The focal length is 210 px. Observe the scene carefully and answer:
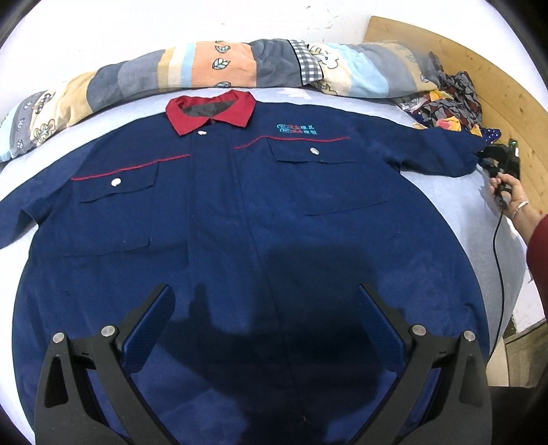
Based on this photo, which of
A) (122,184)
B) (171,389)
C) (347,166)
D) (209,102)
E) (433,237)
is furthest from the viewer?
(209,102)

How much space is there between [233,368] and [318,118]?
15.34 inches

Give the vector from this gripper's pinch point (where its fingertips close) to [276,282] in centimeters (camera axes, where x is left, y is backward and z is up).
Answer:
(-1.1, -2.9, -1.0)

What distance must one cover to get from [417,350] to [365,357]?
3.76 inches

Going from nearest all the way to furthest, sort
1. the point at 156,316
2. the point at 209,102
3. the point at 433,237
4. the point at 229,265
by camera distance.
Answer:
1. the point at 156,316
2. the point at 229,265
3. the point at 433,237
4. the point at 209,102

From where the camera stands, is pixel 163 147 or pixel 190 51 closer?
pixel 163 147

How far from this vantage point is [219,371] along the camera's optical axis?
115mm

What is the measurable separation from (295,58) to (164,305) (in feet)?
1.947

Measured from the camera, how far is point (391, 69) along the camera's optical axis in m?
0.438

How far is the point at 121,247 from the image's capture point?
0.171m

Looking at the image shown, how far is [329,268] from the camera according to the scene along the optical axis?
0.169 metres

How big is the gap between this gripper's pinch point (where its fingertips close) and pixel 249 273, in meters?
0.034

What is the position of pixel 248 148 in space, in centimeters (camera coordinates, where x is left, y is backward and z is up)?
(2.0, -26.8, 10.1)

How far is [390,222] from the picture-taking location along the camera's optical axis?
0.206m

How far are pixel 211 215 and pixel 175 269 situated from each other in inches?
2.46

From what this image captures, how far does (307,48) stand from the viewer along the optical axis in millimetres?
430

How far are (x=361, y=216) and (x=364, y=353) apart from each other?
13.8 centimetres

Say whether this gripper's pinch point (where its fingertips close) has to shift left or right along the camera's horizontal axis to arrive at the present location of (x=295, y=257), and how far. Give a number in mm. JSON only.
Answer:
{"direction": "right", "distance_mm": 27}

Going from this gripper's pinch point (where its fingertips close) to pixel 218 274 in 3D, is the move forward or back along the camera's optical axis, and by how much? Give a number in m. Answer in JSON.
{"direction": "forward", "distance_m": 0.029}

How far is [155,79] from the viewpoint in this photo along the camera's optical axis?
39.0 cm

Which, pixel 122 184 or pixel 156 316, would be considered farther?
pixel 122 184

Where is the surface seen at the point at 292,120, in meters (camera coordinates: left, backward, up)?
(-0.050, -0.328, 0.178)

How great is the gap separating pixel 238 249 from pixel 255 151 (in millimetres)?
144

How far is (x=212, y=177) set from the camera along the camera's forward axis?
23.2 cm

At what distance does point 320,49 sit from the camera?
0.443 metres

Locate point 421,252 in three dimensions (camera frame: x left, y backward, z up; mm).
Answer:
(-174, -182, -31)

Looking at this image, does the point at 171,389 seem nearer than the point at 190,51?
Yes
